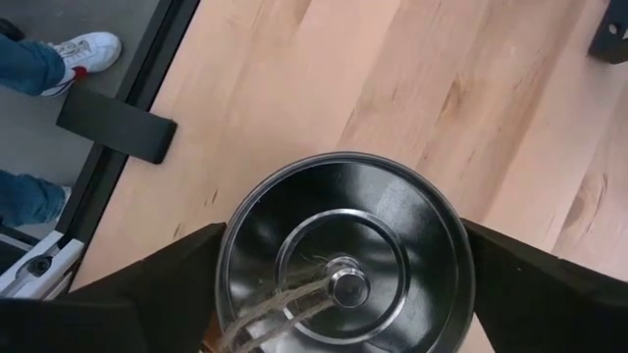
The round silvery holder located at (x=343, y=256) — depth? Roughly 0.10 meters.
